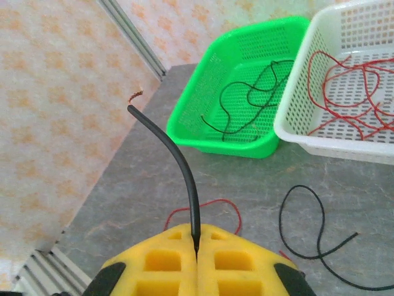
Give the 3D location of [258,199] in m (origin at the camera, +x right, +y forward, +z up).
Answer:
(0.112, 0.455, -0.101)

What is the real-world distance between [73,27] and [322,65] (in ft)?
2.252

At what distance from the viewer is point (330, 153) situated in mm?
409

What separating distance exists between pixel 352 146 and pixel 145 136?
561mm

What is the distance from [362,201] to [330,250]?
9.1 cm

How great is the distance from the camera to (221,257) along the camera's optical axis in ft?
0.230

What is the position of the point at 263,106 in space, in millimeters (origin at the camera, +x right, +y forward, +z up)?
(152, 568, 93)

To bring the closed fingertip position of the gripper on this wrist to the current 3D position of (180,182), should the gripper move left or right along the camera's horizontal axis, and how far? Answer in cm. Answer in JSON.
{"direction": "left", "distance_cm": 4.5}

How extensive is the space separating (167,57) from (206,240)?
2.941ft

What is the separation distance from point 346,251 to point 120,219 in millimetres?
479

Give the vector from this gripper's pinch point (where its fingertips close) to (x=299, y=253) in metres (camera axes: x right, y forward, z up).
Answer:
(0.156, 0.280, -0.132)

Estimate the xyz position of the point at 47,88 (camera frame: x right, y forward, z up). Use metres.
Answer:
(-0.425, 0.667, 0.161)

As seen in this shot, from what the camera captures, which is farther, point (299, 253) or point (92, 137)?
point (92, 137)

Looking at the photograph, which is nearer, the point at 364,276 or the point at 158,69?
the point at 364,276

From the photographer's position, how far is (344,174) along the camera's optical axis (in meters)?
0.406

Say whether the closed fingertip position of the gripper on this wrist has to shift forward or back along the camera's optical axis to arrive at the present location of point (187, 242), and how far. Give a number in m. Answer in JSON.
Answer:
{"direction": "back", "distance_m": 0.019}

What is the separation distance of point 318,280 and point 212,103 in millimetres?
452

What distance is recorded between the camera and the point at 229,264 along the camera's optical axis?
7.2 centimetres

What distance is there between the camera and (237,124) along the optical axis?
0.577 metres

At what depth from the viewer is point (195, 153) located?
1.964 ft

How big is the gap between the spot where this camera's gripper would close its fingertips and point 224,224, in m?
0.387

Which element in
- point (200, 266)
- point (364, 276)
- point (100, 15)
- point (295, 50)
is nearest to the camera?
point (200, 266)

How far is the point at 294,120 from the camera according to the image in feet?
1.405

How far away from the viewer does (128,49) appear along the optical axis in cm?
85.2

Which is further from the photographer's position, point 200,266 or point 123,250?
point 123,250

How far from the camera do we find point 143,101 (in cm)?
92.4

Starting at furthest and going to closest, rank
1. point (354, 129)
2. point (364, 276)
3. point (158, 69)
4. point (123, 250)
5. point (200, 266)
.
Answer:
point (158, 69) → point (123, 250) → point (354, 129) → point (364, 276) → point (200, 266)
